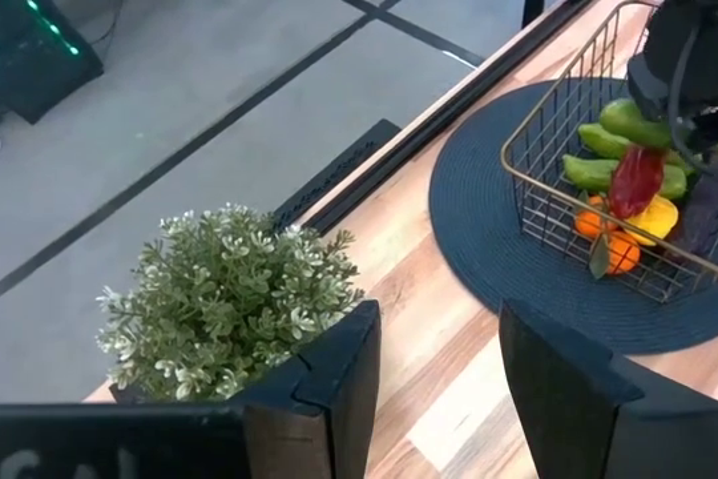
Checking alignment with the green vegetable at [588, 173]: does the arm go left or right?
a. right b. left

a

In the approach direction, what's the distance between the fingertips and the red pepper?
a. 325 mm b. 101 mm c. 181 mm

a

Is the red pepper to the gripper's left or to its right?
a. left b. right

b

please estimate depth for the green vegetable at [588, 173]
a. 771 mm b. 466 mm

b

